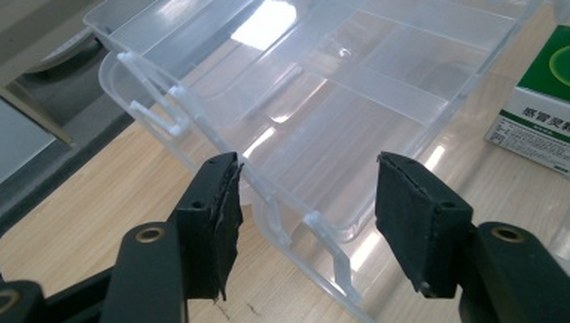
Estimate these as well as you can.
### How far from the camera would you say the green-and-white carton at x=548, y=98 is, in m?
0.251

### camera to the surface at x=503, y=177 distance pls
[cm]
30.5

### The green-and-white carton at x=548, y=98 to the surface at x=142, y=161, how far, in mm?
415

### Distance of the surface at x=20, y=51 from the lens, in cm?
104.0

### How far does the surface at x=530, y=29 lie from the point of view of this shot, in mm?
391

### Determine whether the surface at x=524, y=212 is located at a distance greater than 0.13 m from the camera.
Yes.

